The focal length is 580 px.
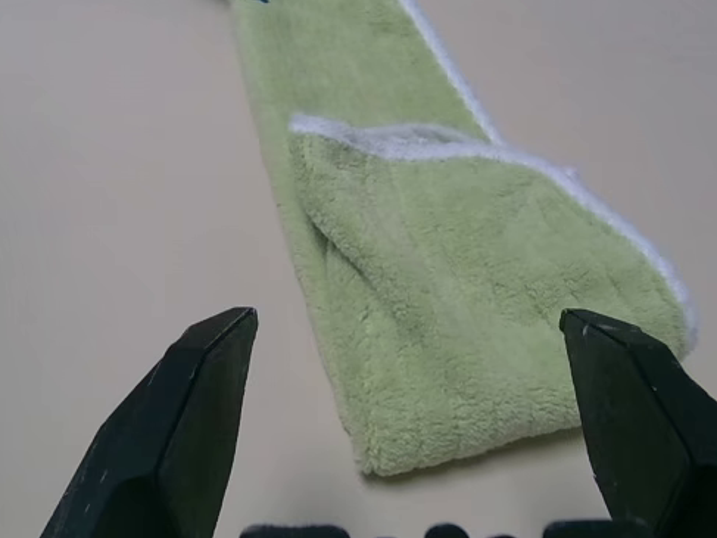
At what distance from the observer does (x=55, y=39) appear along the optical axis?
0.317 metres

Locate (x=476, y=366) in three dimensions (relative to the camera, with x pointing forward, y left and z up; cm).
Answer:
(19.3, -3.9, -3.3)

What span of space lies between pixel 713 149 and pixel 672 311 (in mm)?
140

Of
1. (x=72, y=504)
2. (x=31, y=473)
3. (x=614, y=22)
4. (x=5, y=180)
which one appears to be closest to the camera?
(x=72, y=504)

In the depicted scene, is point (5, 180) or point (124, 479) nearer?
point (124, 479)

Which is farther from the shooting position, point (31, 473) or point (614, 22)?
point (614, 22)

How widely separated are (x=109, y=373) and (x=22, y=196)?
0.099 m

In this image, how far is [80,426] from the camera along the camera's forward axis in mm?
194

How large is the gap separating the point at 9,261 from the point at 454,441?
186mm

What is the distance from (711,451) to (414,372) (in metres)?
0.123

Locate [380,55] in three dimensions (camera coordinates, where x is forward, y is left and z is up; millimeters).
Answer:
(314, -12, 114)

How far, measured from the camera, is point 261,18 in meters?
0.318

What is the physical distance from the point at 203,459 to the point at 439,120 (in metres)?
0.228

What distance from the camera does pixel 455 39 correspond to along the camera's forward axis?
13.15 inches

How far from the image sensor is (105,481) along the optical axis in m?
0.071

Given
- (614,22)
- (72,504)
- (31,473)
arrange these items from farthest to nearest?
(614,22), (31,473), (72,504)

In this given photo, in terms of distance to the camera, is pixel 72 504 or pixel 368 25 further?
pixel 368 25

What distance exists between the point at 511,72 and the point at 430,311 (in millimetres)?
178

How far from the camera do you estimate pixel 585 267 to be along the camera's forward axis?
218 millimetres

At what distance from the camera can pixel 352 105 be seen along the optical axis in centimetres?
28.8

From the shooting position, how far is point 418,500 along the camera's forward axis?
197mm

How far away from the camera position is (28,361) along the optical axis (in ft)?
0.674

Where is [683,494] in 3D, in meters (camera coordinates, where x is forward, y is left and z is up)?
(0.077, -0.043, -0.030)
